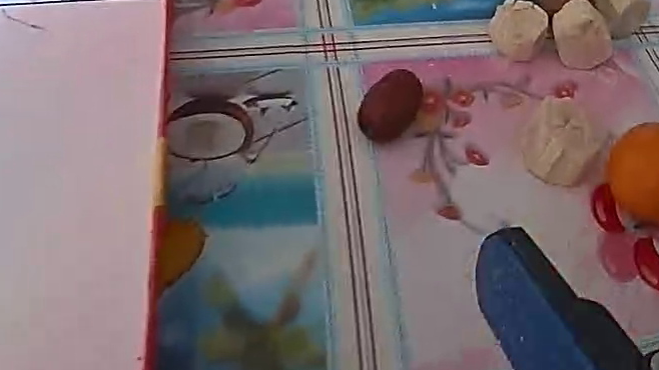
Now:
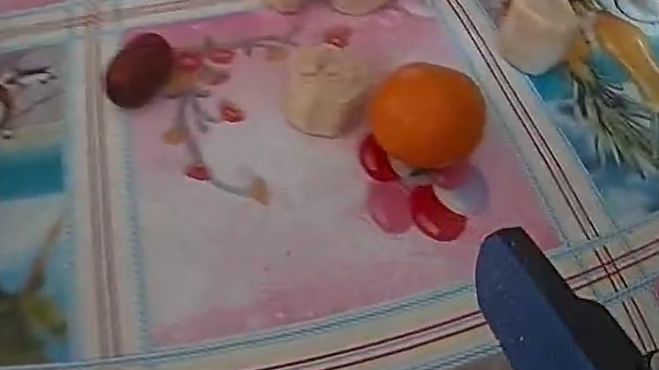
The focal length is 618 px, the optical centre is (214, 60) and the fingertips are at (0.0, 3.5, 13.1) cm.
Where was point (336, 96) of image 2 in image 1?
[578, 149]
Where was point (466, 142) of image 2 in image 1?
out of view
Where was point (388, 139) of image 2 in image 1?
[626, 194]
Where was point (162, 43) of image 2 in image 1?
[415, 81]
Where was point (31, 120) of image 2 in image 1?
[275, 146]
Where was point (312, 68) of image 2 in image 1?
[560, 121]
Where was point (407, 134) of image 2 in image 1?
[648, 191]
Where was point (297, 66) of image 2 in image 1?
[546, 118]
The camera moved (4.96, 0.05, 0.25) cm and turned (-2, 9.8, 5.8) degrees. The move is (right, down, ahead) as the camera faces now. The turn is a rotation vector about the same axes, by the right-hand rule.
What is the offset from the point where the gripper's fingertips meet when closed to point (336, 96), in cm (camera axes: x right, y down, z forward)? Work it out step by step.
Same point in image 1: (578, 149)
Lens distortion: too large to triangulate
Estimated depth ≈ 18.4 cm
Right of the camera = (x − centre x) × depth / focal length = (336 − 214) × 18.4 / 618 = 3.6 cm
Down from the camera = (y − centre y) × depth / focal length = (96 − 60) × 18.4 / 618 = 1.1 cm
Offset = (right, down, depth) − fingertips = (3.6, 1.1, 18.4) − (0.0, 3.5, 13.1) = (3.6, -2.4, 5.3) cm
Between the fingers? no
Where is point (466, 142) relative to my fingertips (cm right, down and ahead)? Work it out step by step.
Same point in image 1: out of view, so can't triangulate
Estimated depth ≈ 16.4 cm
Right of the camera ≈ 7.1 cm
Down from the camera ≈ 2.3 cm
Offset = (right, down, depth) − fingertips = (7.1, 2.3, 16.4) − (0.0, 3.5, 13.1) = (7.1, -1.2, 3.3) cm
Between the fingers? no
